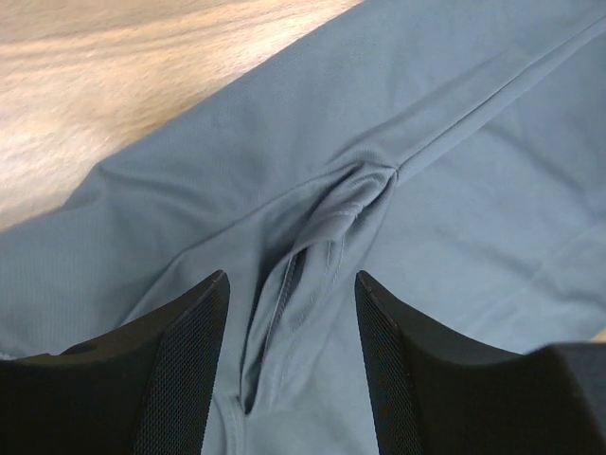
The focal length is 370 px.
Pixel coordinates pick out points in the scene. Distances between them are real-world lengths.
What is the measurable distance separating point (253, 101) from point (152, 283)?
0.332 ft

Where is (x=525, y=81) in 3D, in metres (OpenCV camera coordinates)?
(0.146, -0.099, 0.243)

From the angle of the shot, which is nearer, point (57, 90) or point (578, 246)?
point (57, 90)

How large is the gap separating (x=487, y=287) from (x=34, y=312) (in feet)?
0.927

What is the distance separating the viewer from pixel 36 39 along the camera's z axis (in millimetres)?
146

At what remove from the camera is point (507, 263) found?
0.281 meters

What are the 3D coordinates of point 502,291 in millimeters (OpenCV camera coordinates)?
(153, 46, 286)

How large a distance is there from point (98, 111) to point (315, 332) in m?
0.163

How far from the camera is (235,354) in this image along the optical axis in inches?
8.20

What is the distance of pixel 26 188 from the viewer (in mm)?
156

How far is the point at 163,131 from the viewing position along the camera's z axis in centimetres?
16.8

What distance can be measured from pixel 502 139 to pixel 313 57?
0.146m

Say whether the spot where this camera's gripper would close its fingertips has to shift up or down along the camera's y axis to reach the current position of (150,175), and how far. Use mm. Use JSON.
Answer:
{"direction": "up", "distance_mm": 44}

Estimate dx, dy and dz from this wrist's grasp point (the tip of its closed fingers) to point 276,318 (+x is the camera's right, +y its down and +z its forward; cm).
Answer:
(-1.1, 3.1, 6.4)

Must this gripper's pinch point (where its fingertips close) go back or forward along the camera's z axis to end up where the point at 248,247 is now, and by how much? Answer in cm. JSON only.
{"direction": "forward", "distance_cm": 4.6}

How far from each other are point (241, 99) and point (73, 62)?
0.233ft

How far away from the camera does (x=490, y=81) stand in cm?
23.1

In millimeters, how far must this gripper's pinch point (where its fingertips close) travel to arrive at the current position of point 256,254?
53

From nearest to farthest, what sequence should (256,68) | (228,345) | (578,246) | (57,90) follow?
1. (57,90)
2. (256,68)
3. (228,345)
4. (578,246)

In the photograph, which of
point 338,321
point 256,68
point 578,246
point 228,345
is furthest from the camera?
point 578,246

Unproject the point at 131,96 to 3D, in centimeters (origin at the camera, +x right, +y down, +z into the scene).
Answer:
(-7.7, -6.0, 16.3)

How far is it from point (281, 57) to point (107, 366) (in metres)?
0.163

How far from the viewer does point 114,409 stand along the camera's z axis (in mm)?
62

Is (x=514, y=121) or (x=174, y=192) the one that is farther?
(x=514, y=121)

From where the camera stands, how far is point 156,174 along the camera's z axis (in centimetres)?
17.0

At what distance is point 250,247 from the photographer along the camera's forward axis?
7.70 inches

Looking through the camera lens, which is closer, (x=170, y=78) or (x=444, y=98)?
(x=170, y=78)
